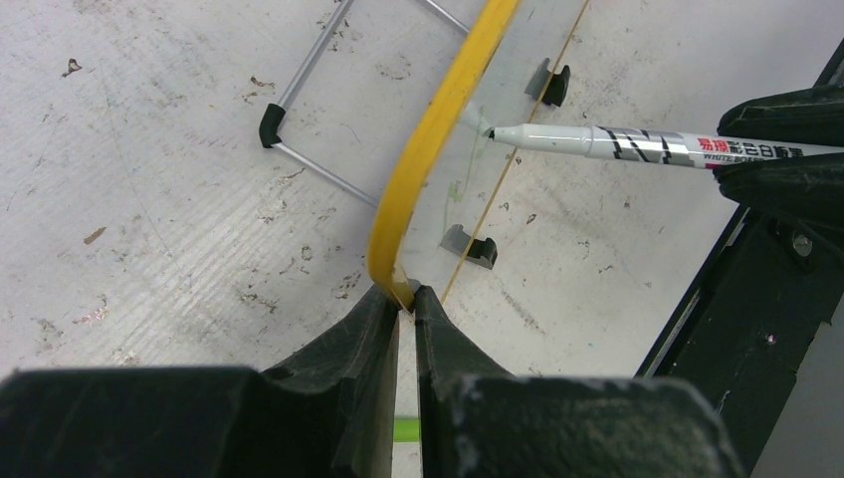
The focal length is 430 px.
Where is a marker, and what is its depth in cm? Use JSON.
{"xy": [702, 151], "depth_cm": 13.6}
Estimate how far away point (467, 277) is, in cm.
30.4
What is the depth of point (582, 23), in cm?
35.4
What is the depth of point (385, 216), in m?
0.080
